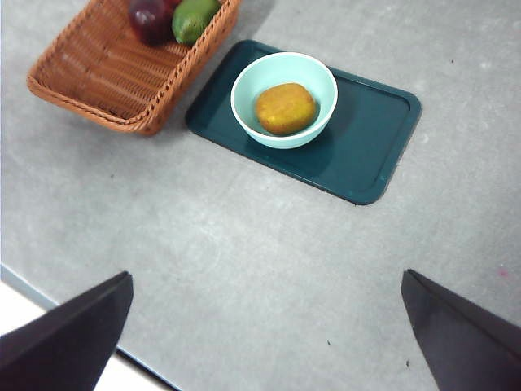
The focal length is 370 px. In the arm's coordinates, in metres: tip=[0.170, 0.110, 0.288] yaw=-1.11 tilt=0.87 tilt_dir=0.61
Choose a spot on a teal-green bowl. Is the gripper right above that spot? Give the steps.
Teal-green bowl: pixel (243, 81)
Going straight down, the gripper lands at: (310, 354)
Offset right in the image ≈ -0.063 m
Offset up in the image ≈ 0.290 m
Image right, in the arm's axes = (cos(yaw), sin(yaw)) = (cos(-1.11), sin(-1.11)) = (0.445, -0.896)
Image up, in the arm's axes = (-sin(yaw), cos(yaw)) = (0.896, 0.445)
Move = offset right × image right + offset up × image up = -0.063 × (0.445, -0.896) + 0.290 × (0.896, 0.445) = (0.232, 0.185) m
New position = tip + move = (0.170, 0.110) + (0.232, 0.185) = (0.402, 0.295) m
Distance to move = √(0.232² + 0.185²) = 0.297 m
Lined up (within 0.02 m)? 0.297 ≥ 0.02, so no
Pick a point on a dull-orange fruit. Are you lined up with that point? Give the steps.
Dull-orange fruit: pixel (285, 108)
Going straight down, the gripper lands at: (310, 354)
Offset right in the image ≈ -0.014 m
Offset up in the image ≈ 0.250 m
Image right, in the arm's axes = (cos(yaw), sin(yaw)) = (cos(-1.11), sin(-1.11)) = (0.445, -0.896)
Image up, in the arm's axes = (-sin(yaw), cos(yaw)) = (0.896, 0.445)
Move = offset right × image right + offset up × image up = -0.014 × (0.445, -0.896) + 0.250 × (0.896, 0.445) = (0.218, 0.124) m
New position = tip + move = (0.170, 0.110) + (0.218, 0.124) = (0.388, 0.234) m
Distance to move = √(0.218² + 0.124²) = 0.251 m
Lined up (within 0.02 m)? 0.251 ≥ 0.02, so no
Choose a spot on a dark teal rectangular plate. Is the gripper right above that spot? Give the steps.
Dark teal rectangular plate: pixel (375, 146)
Going straight down, the gripper lands at: (310, 354)
Offset right in the image ≈ 0.088 m
Offset up in the image ≈ 0.227 m
Image right, in the arm's axes = (cos(yaw), sin(yaw)) = (cos(-1.11), sin(-1.11)) = (0.445, -0.896)
Image up, in the arm's axes = (-sin(yaw), cos(yaw)) = (0.896, 0.445)
Move = offset right × image right + offset up × image up = 0.088 × (0.445, -0.896) + 0.227 × (0.896, 0.445) = (0.243, 0.022) m
New position = tip + move = (0.170, 0.110) + (0.243, 0.022) = (0.413, 0.132) m
Distance to move = √(0.243² + 0.022²) = 0.244 m
Lined up (within 0.02 m)? 0.244 ≥ 0.02, so no
